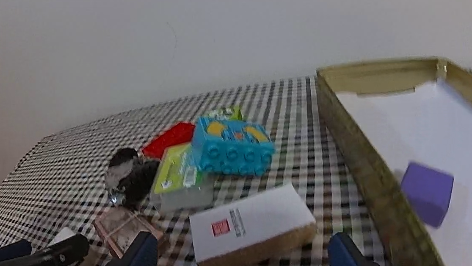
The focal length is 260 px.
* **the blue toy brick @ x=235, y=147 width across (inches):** 1.9
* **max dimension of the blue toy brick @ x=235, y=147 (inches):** 2.8
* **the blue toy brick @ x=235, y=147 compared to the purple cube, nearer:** purple cube
